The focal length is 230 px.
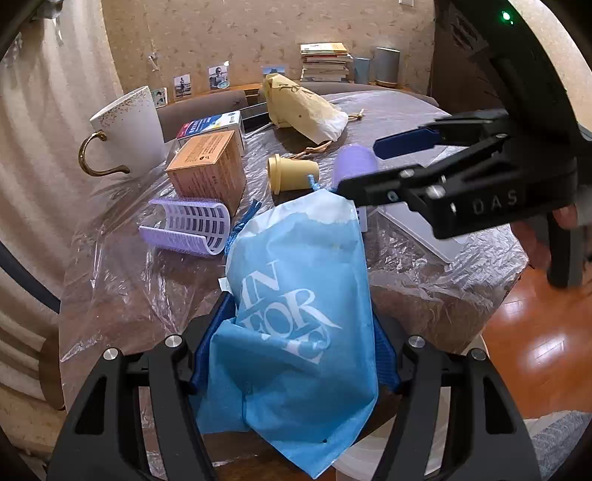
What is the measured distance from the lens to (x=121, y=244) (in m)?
0.185

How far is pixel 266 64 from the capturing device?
1.064m

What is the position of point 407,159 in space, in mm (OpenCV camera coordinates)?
(133, -96, 238)

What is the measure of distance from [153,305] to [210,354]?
0.108m

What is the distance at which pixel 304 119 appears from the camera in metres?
0.232

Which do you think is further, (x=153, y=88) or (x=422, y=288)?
(x=153, y=88)

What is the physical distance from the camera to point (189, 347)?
67mm

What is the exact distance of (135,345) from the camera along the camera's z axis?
0.123m

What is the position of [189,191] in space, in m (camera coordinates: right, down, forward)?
(-0.085, -0.040, 0.167)

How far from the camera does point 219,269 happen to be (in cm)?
16.2

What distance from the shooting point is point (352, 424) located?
64 mm

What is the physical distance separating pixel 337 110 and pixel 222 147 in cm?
17.8

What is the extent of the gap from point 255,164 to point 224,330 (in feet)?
0.677

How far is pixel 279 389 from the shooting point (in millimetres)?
69

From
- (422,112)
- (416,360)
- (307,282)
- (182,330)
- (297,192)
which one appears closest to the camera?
(416,360)

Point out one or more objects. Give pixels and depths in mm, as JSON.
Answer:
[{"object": "yellow bag", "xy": [303, 107], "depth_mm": 227}, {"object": "brown box", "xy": [207, 168], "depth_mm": 154}, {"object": "white mug", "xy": [128, 125], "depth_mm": 192}, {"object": "blue drawstring bag", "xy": [296, 316], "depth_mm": 76}, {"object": "split purple roller", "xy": [187, 226], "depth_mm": 171}, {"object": "plastic-covered desk", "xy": [116, 281], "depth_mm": 157}]

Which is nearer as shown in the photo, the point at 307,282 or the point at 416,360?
the point at 416,360

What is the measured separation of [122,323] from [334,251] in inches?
6.63
